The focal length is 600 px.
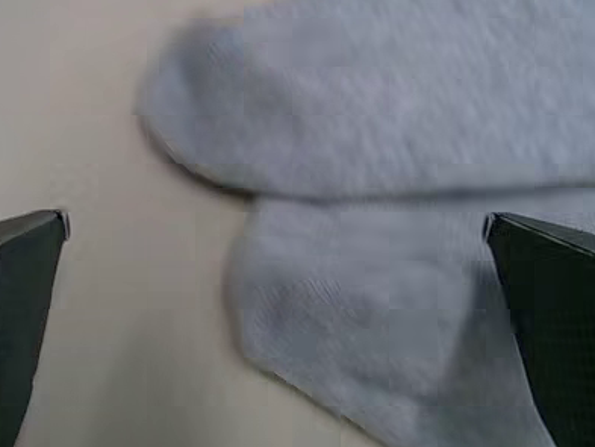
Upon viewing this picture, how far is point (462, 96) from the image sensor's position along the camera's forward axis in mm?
151

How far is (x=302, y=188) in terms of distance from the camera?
0.133 m

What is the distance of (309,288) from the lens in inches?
4.67

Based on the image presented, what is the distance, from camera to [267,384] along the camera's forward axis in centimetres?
11.0

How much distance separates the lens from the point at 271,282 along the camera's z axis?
0.393 ft

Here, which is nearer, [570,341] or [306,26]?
[570,341]

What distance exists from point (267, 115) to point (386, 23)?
49mm

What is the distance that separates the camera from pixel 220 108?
14.7cm

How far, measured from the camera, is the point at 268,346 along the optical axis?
0.370ft

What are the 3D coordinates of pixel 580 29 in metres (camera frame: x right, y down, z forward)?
(0.083, -0.057, 0.177)

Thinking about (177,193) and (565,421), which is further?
(177,193)

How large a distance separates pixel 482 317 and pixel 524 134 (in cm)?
5.4

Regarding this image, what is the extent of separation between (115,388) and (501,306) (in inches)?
2.85

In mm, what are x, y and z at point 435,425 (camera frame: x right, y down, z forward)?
(23, 34, 105)

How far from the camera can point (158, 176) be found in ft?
0.452

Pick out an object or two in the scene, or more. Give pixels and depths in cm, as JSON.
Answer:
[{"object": "sock toes", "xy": [424, 338], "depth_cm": 11.2}]

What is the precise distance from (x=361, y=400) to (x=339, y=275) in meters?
0.025
